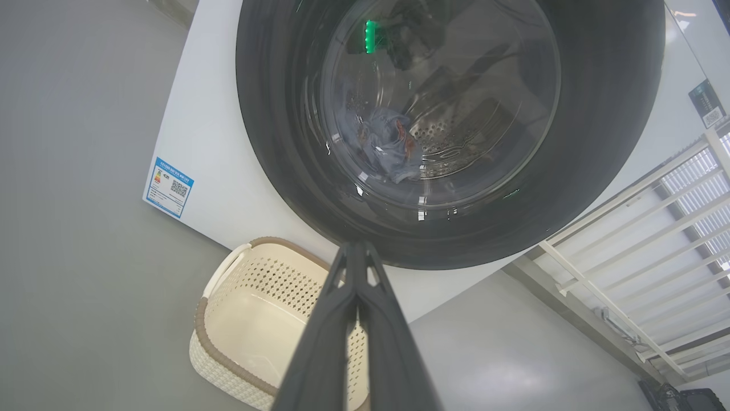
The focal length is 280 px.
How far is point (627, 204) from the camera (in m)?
1.35
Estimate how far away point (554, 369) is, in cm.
121.6
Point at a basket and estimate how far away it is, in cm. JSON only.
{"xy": [267, 280], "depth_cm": 55.5}
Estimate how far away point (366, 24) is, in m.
0.34
